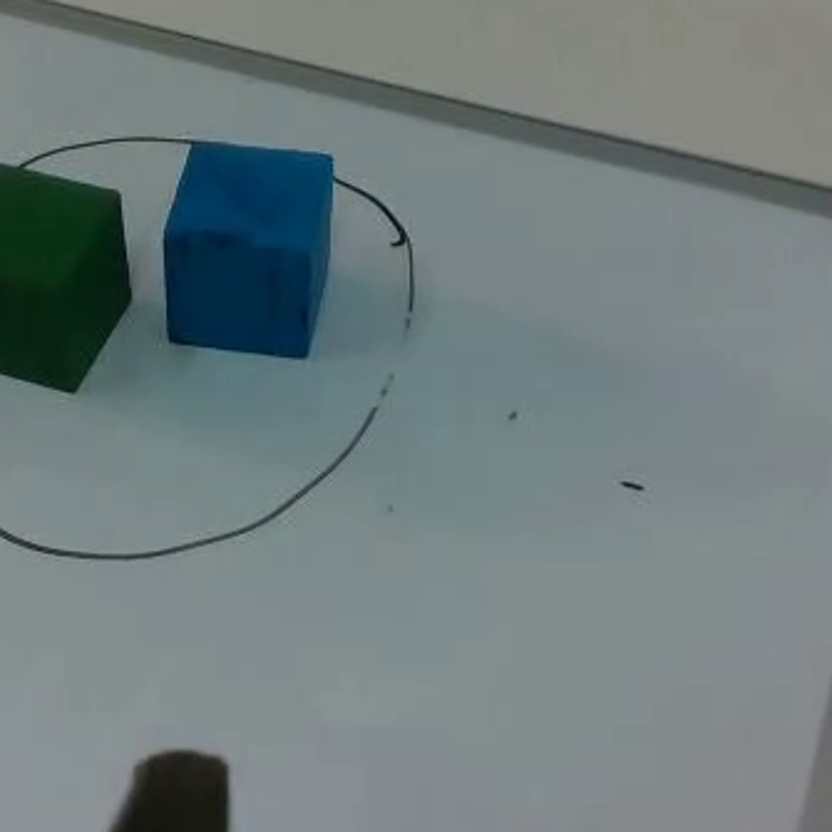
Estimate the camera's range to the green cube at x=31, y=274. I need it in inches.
About 18.6 inches

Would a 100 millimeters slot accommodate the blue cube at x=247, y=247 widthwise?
Yes

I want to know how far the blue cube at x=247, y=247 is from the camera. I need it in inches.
About 18.6 inches

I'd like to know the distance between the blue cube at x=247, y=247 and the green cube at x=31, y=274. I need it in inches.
About 2.7 inches

